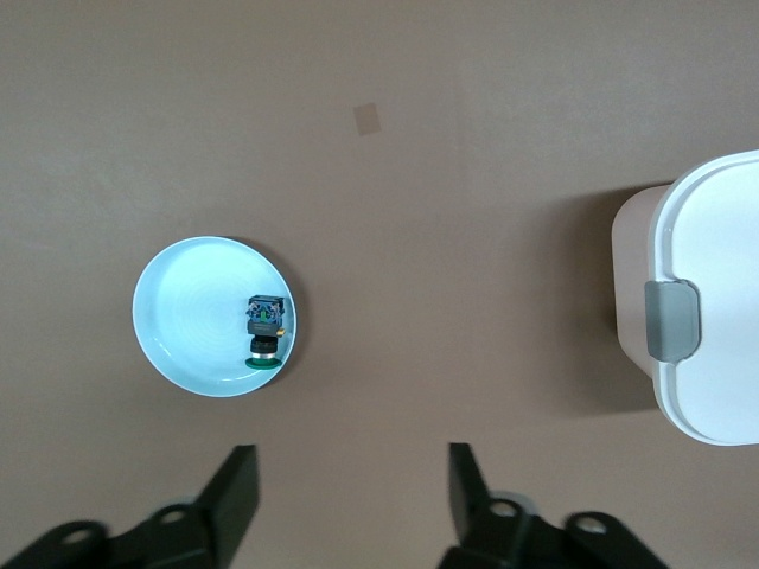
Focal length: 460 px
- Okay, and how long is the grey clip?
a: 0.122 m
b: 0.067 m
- b
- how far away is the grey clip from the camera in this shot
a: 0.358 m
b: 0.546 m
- a
